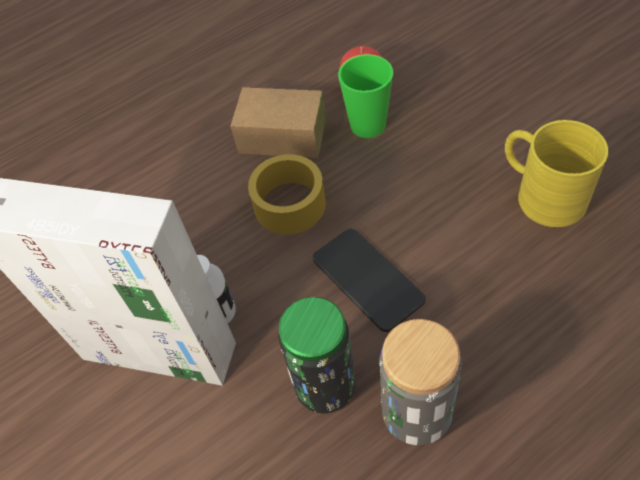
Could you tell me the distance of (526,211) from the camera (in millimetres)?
865

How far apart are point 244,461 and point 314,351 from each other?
183 mm

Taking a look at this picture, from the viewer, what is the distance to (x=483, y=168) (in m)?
0.92

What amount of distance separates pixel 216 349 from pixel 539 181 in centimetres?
42.2

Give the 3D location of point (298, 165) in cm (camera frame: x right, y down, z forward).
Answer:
(-2.8, -9.8, 89.9)

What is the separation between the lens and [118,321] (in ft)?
2.25

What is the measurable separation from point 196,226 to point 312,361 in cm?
34.1

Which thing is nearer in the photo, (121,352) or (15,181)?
(15,181)

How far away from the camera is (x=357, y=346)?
78.9 centimetres

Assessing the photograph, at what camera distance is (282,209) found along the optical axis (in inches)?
33.48

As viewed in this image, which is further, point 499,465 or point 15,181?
point 499,465

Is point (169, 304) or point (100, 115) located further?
point (100, 115)

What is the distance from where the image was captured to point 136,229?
0.56m

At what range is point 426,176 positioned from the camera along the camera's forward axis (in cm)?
92.0

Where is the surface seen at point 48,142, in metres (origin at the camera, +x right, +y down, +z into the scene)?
(-0.407, -0.146, 1.022)

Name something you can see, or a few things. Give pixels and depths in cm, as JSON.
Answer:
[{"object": "phone", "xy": [369, 280], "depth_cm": 82.8}]

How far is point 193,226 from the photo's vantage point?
2.981ft

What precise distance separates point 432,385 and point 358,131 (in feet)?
1.52
